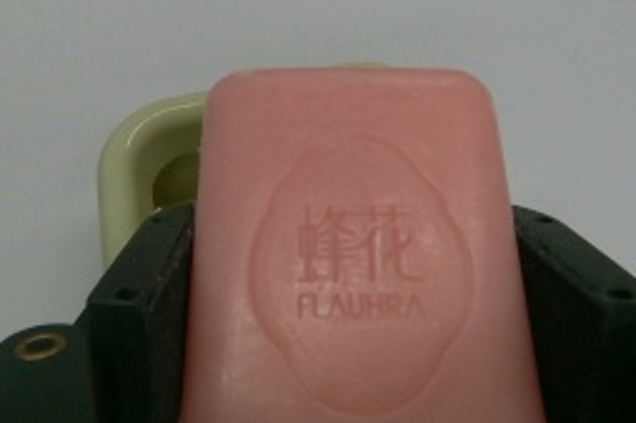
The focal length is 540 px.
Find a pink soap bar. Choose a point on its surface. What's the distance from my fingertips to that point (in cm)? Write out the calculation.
Where the fingertips would meet: at (337, 244), depth ≈ 11.2 cm
Pink soap bar: at (364, 409), depth ≈ 6.6 cm
Ahead = object depth − fingertip depth = 6.6 − 11.2 = -4.6 cm
Right of the fingertips ≈ -0.1 cm
Down from the fingertips ≈ 1.7 cm
Straight-line distance = √(ahead² + right² + down²) = √((-4.6)² + (-0.1)² + 1.7²) = 4.9 cm
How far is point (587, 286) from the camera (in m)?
0.068
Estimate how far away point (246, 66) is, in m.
0.180
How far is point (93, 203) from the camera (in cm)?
15.6
